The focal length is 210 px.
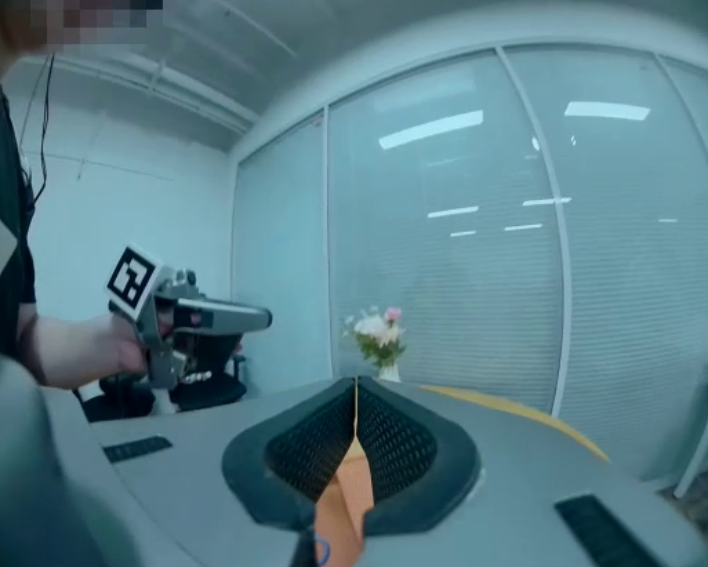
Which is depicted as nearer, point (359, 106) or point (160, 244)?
point (359, 106)

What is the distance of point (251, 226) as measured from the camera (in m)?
1.540

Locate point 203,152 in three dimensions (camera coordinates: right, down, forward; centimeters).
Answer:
(-146.5, -126.1, 155.7)

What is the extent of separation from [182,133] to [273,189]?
1.256m

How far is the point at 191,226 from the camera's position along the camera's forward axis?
152.9 centimetres

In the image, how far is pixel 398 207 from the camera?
936 millimetres

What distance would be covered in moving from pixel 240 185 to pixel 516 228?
205.1 centimetres

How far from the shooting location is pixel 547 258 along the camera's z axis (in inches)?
24.35

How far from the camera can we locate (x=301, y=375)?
1259mm

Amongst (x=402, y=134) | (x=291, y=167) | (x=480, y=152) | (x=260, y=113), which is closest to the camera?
(x=480, y=152)

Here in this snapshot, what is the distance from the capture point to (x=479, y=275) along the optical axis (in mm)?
760

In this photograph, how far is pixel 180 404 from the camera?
1014 millimetres

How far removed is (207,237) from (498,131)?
2.200 metres

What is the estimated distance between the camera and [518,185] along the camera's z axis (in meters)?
0.658

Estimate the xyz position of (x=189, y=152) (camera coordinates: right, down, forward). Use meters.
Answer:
(-1.546, -1.217, 1.453)

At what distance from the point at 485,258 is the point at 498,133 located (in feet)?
1.858

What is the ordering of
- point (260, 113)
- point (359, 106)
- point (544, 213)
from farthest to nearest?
point (260, 113) → point (359, 106) → point (544, 213)

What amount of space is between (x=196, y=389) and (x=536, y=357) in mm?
2014

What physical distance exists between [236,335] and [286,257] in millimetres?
1149

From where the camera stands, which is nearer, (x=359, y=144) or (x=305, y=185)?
(x=359, y=144)

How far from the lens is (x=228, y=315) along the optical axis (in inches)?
7.94

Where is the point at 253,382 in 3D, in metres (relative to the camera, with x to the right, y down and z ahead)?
(-0.833, 0.829, 1.552)

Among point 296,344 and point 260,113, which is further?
point 260,113
